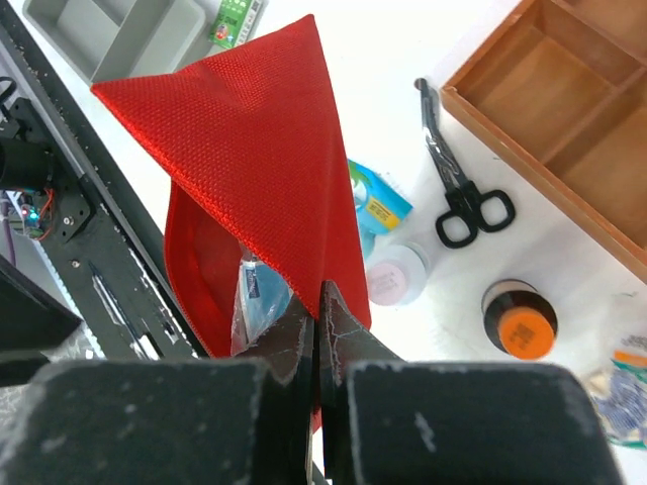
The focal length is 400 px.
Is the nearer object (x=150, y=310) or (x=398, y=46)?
(x=398, y=46)

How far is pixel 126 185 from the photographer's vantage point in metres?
0.46

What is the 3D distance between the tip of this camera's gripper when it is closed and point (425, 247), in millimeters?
210

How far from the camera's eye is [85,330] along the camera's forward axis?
19.02 inches

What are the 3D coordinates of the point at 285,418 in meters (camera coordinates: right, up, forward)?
(-0.005, -0.022, 0.050)

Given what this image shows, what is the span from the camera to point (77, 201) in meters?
0.47

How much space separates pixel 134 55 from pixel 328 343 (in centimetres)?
47.2

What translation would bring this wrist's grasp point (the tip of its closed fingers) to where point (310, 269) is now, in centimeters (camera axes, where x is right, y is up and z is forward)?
(-0.2, 0.9, -3.5)

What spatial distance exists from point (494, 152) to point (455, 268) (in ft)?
0.32

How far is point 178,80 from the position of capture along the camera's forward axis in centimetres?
10.3

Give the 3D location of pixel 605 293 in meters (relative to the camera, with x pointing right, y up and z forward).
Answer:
(0.211, -0.037, 0.293)

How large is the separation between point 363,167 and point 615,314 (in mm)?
225

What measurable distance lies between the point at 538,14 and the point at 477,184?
0.13 meters

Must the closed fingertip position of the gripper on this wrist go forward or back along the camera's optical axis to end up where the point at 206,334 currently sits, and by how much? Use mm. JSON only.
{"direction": "forward", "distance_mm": 33}

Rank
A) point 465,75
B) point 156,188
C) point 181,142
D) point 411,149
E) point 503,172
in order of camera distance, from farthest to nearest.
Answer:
point 156,188 > point 411,149 > point 503,172 > point 465,75 > point 181,142

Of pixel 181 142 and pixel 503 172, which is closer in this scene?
pixel 181 142

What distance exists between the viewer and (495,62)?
1.000 feet

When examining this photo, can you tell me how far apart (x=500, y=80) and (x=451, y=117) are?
4.5 cm

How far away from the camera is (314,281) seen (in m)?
0.11

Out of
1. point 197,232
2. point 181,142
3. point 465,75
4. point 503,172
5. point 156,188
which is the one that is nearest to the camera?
point 181,142

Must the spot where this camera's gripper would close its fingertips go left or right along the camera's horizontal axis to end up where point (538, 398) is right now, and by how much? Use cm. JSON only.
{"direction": "right", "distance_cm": 2.0}

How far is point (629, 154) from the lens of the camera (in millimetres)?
282

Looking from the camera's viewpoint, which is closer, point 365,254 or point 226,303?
point 226,303

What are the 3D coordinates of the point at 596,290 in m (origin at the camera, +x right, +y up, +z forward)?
(0.206, -0.035, 0.294)

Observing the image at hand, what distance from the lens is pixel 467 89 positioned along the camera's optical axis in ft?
1.00

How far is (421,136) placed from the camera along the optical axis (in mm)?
337

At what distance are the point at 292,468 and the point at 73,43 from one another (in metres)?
0.58
